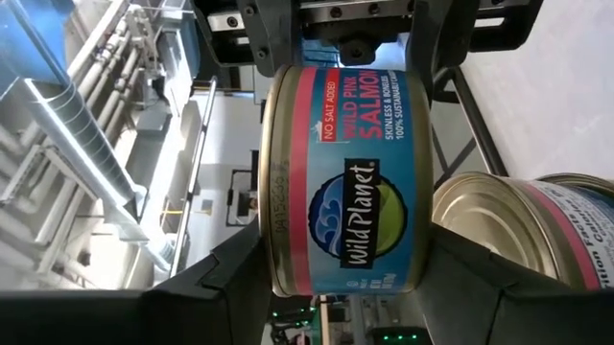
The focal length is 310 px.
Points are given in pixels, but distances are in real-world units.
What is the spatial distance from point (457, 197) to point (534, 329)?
3.28 inches

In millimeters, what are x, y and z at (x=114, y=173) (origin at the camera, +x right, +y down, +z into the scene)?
(-1644, -13, 2590)

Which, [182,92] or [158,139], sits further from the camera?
[182,92]

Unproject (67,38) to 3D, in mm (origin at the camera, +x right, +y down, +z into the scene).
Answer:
(-2052, -1158, 2596)

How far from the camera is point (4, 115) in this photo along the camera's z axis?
1.986m

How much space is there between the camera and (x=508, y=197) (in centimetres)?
10.5

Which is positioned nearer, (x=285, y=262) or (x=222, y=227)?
(x=285, y=262)

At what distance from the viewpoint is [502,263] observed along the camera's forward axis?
0.223 feet

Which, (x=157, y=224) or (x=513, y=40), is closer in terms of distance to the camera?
(x=513, y=40)

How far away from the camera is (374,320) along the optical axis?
2790 mm

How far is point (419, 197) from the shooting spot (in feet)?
0.261

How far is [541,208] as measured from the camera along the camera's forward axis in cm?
9.9

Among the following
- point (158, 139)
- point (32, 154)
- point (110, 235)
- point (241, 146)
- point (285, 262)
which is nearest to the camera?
point (285, 262)

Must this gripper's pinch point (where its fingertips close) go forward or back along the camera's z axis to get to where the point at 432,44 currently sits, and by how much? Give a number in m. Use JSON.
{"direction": "forward", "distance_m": 0.020}

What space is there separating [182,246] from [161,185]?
0.846 meters

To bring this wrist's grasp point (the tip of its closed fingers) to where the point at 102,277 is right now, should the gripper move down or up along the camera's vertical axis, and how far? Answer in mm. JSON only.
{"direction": "down", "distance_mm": 1008}

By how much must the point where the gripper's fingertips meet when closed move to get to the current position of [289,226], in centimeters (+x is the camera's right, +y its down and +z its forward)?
(-1.6, -0.5, -2.7)

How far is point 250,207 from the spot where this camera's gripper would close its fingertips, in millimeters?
4139

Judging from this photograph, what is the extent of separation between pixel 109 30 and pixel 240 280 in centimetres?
391.0

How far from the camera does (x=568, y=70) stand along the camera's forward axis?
466 mm

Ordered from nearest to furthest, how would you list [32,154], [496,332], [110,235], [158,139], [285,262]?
[496,332] < [285,262] < [32,154] < [110,235] < [158,139]

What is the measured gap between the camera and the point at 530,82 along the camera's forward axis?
0.536 m

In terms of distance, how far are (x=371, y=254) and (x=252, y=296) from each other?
0.106ft

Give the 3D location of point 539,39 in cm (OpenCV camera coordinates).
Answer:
(38.7, -22.9, 51.8)

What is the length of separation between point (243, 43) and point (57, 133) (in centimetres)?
249.7

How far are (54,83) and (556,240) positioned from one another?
2542 mm

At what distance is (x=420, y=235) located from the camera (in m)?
0.081
